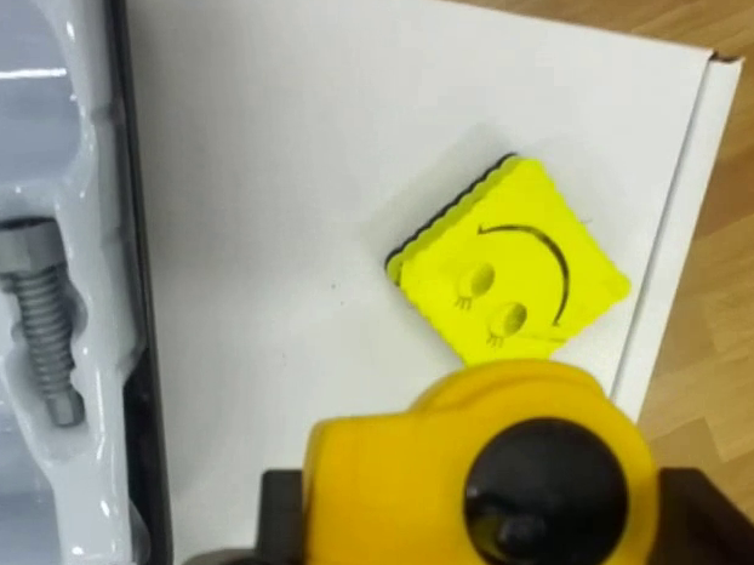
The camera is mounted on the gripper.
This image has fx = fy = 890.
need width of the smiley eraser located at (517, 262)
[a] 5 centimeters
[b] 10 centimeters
a
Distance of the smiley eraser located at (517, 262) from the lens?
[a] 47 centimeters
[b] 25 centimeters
b
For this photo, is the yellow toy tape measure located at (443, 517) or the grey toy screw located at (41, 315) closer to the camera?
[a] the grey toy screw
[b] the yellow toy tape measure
b
